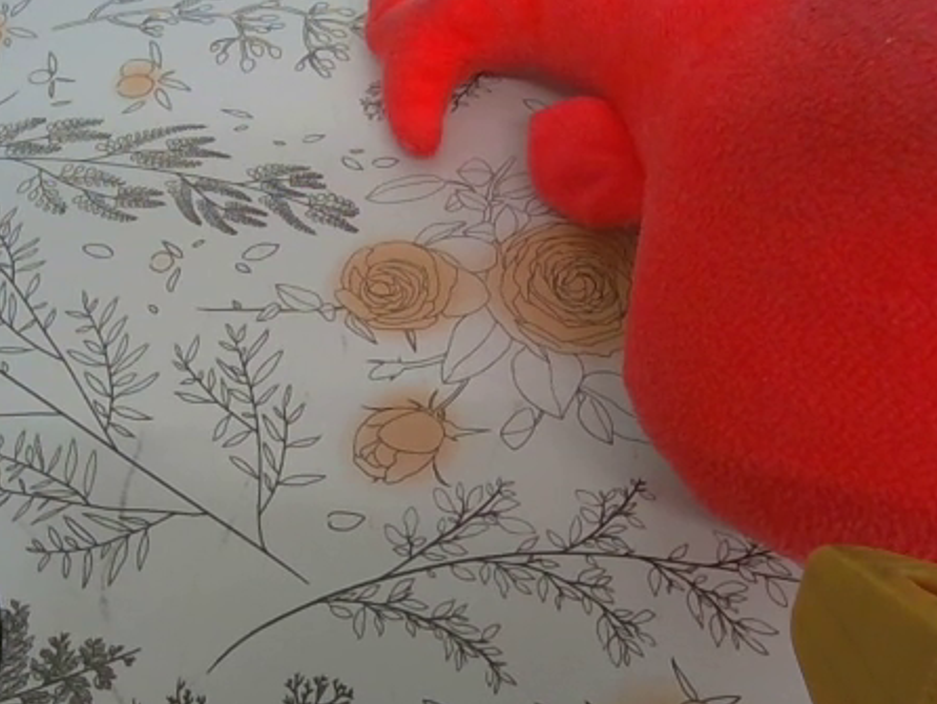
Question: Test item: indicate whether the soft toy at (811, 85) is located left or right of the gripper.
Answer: I'd say right.

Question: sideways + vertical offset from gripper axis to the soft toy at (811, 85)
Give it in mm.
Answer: You'd move 61 mm to the right and 47 mm up.

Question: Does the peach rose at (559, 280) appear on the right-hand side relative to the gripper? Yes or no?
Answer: yes

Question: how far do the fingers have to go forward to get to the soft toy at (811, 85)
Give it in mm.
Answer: Close to 51 mm.

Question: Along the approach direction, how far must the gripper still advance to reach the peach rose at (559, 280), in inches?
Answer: The peach rose at (559, 280) is 4.2 in ahead.

